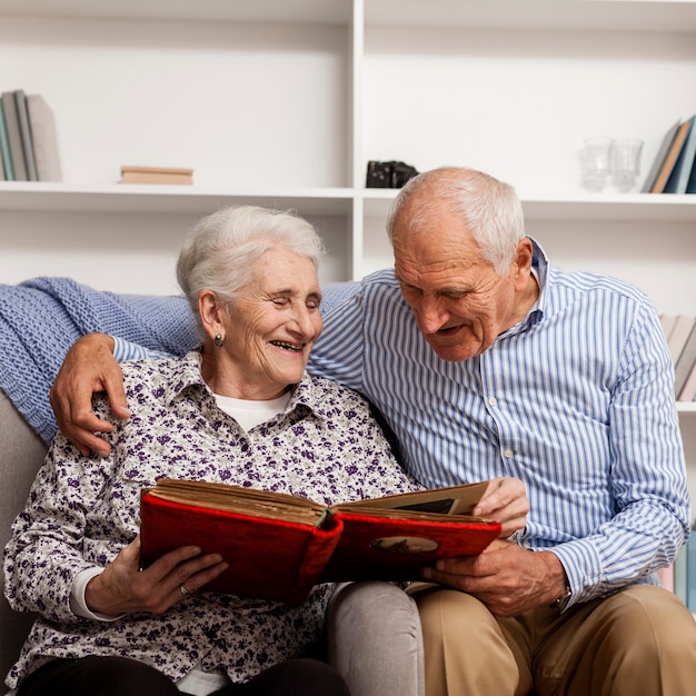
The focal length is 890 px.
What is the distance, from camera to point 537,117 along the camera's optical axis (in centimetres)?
278

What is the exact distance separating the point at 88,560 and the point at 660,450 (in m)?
0.97

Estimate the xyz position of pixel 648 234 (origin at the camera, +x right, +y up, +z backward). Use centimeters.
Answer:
(96, 36, -283)

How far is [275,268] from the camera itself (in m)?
1.63

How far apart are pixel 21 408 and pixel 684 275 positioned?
2074mm

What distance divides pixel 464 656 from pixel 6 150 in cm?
191

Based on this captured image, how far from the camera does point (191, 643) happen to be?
1398 mm

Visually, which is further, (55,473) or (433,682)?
(55,473)

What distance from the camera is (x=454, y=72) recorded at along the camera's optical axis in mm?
2750

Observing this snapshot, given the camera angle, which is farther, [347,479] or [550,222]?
[550,222]

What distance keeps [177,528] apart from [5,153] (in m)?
1.69

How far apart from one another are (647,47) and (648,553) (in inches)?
75.0

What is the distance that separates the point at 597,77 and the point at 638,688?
6.71 feet

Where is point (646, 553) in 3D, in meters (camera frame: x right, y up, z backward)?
(0.48, -0.33, -1.44)

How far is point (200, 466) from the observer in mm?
1493

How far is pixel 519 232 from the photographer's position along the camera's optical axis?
1522mm

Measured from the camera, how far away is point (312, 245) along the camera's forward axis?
1692mm

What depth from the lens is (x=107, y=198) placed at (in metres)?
2.50

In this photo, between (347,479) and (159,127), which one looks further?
(159,127)

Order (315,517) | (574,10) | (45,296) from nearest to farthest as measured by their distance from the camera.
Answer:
(315,517) < (45,296) < (574,10)

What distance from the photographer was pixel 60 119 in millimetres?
2674

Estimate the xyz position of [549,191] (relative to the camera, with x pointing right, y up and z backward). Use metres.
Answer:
(0.57, 0.44, -2.52)

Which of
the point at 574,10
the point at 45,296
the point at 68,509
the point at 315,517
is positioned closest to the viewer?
the point at 315,517
